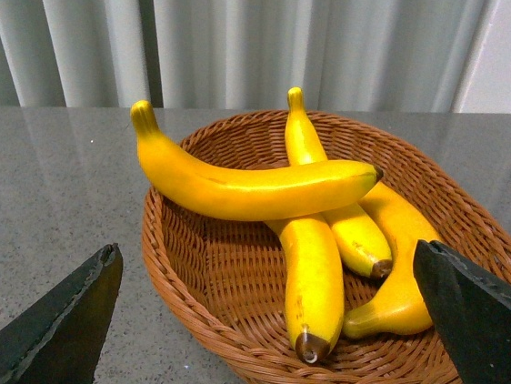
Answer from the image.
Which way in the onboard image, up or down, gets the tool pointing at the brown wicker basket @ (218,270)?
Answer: Down.
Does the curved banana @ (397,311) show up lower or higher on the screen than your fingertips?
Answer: Lower.
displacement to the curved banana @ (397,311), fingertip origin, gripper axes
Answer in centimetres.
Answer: 9.9 centimeters right, then 12.2 centimeters down, then 7.6 centimeters forward.
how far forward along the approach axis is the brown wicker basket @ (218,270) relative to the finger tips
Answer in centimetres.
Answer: 13.7 centimeters.
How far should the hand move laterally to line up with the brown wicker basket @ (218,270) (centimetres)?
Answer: 1.6 centimeters left.
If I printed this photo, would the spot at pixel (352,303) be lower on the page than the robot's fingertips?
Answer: Yes.
